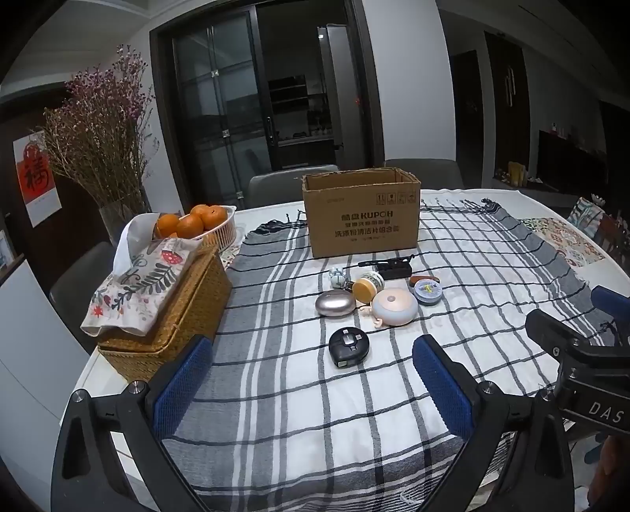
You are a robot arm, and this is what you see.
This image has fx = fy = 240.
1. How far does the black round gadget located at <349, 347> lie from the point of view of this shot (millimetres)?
About 290 mm
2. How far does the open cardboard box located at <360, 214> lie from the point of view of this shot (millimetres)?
About 451 mm
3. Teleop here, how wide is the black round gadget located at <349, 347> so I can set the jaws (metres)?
About 0.054 m
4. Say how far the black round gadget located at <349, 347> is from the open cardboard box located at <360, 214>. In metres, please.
About 0.263 m
